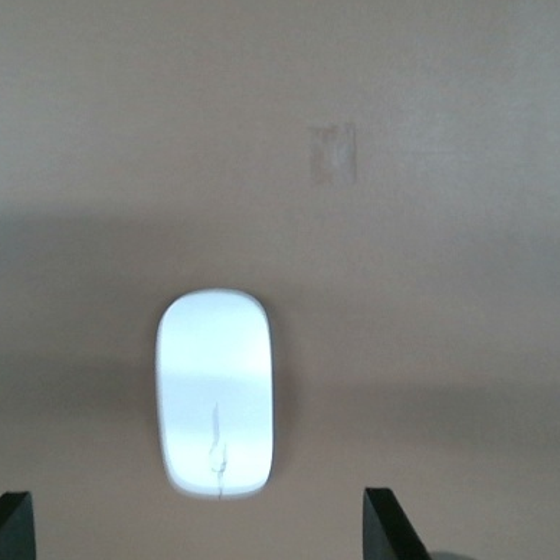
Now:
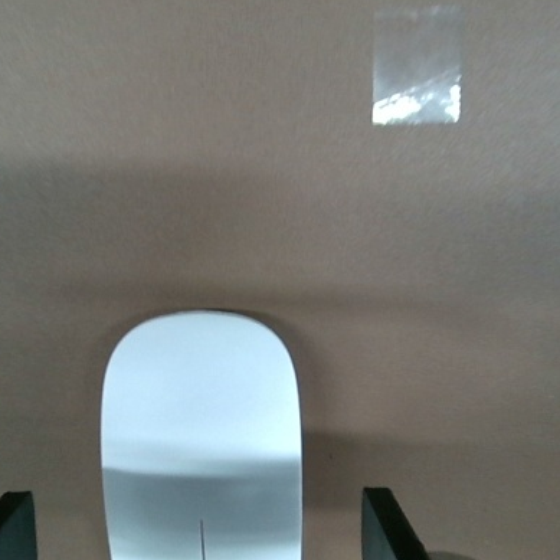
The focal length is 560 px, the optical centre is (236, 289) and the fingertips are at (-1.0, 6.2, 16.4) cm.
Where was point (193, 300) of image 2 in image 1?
[209, 284]
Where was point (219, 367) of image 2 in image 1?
[225, 322]
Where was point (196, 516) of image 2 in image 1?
[212, 408]
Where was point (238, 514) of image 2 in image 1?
[235, 410]
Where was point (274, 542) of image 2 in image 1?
[256, 427]
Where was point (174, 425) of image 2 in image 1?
[199, 355]
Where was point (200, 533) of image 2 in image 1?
[214, 419]
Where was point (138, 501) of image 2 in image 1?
[179, 399]
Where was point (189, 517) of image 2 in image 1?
[207, 409]
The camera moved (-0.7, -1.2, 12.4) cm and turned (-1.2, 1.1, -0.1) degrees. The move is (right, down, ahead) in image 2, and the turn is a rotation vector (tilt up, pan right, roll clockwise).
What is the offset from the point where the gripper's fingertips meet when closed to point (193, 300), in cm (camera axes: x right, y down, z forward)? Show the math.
Match in image 1: (209, 284)
Lens distortion: small
With the camera's turn undone = (209, 284) rotated by (1.2, -1.1, 0.1) degrees = (198, 272)
Parallax in y = 272 - 300 = -28 px
Pixels from centre = 272 - 289 = -17 px
Depth = (focal length * move down - pixels from centre * move ahead) / parallax = (560 * (-1.2) - (-17) * 12.4) / (-28) = (-672 - (-210.8)) / (-28) = -461.2 / (-28) = 16.5 cm
Right of the camera = (x - centre x) * depth / focal length = (193 - 236) * 16.5 / 560 = -1.3 cm
Down from the camera = (y - centre y) * depth / focal length = (300 - 289) * 16.5 / 560 = 0.3 cm
From the fingertips = (right, down, depth) - fingertips = (-1.3, 0.3, 16.5) - (-1.0, 6.2, 16.4) = (-0.3, -5.9, 0.1) cm
Between the fingers? no
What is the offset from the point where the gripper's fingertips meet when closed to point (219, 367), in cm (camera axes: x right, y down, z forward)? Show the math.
Match in image 1: (225, 322)
Lens distortion: small
With the camera's turn undone = (225, 322) rotated by (1.2, -1.1, 0.1) degrees = (214, 310)
Parallax in y = 310 - 367 = -57 px
Pixels from centre = 310 - 289 = 21 px
Depth = (focal length * move down - pixels from centre * move ahead) / parallax = (560 * (-1.2) - 21 * 12.4) / (-57) = (-672 - 260.4) / (-57) = -932.4 / (-57) = 16.4 cm
Right of the camera = (x - centre x) * depth / focal length = (219 - 236) * 16.4 / 560 = -0.5 cm
Down from the camera = (y - centre y) * depth / focal length = (367 - 289) * 16.4 / 560 = 2.3 cm
From the fingertips = (right, down, depth) - fingertips = (-0.5, 2.3, 16.4) - (-1.0, 6.2, 16.4) = (0.5, -3.9, 0.0) cm
Between the fingers? no
